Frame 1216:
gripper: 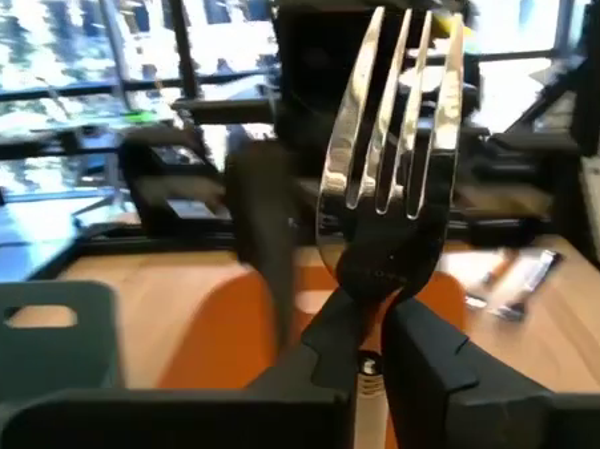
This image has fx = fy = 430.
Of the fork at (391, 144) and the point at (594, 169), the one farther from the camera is the point at (594, 169).
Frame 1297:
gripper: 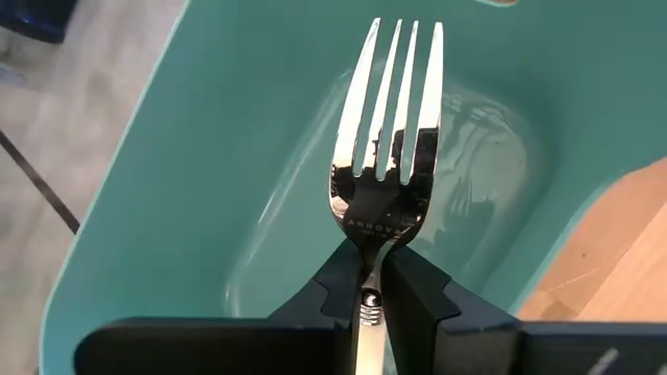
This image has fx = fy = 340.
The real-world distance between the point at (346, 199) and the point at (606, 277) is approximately 0.17 m.
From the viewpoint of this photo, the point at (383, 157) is 0.10 m away.
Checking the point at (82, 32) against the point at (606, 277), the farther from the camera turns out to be the point at (82, 32).
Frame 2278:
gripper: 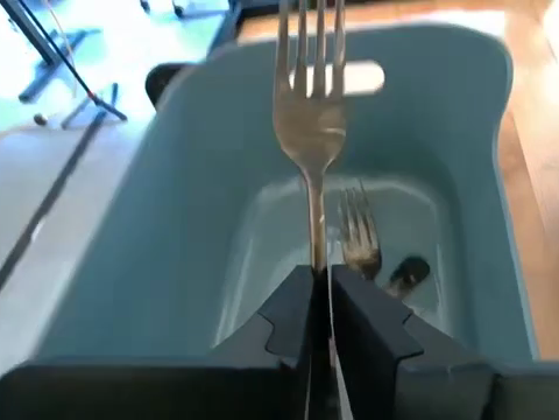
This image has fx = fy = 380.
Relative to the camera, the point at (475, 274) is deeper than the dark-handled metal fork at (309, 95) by 0.10 m.
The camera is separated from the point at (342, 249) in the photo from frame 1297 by 0.09 m.
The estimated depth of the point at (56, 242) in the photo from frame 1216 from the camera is 2.64 m.
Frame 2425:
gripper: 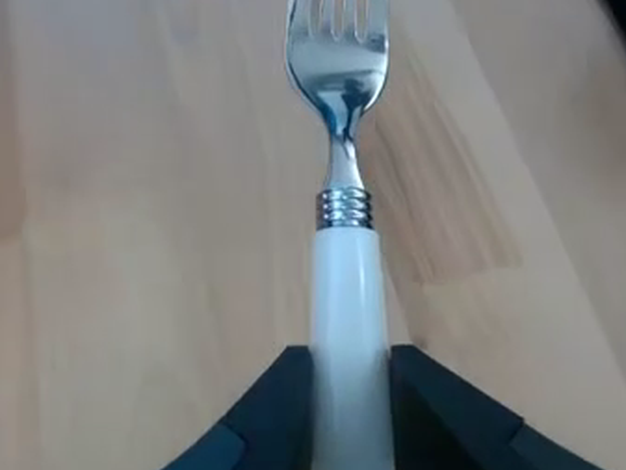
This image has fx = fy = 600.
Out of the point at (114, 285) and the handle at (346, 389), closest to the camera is the handle at (346, 389).
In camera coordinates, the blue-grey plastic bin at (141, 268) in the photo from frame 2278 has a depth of 0.18 m.
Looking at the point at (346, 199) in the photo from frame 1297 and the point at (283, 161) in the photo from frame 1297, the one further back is the point at (283, 161) in the photo from frame 1297.
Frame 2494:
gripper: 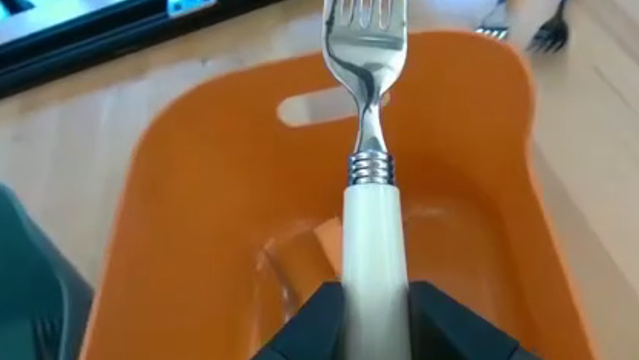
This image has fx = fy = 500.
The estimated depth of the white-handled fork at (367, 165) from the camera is 0.12 m.
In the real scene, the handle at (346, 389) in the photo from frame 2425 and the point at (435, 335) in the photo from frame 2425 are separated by 0.06 m, point to point.
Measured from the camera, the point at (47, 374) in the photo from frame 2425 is 0.15 m away.
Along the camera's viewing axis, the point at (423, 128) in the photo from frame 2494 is 0.28 m out.
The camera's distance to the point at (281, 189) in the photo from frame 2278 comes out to 0.30 m.
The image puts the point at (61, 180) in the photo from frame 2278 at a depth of 1.77 m.
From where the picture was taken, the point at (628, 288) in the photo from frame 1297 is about 0.18 m away.
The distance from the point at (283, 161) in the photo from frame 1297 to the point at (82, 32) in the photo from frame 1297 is 2.39 m.
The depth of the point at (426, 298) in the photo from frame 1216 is 0.31 m.
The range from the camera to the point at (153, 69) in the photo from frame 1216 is 3.14 m.
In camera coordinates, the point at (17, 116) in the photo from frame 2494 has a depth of 0.50 m.
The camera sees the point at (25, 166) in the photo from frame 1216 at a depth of 3.17 m.
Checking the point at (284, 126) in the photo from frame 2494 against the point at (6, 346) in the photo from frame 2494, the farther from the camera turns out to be the point at (6, 346) in the photo from frame 2494.
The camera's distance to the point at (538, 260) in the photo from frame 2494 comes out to 0.22 m.
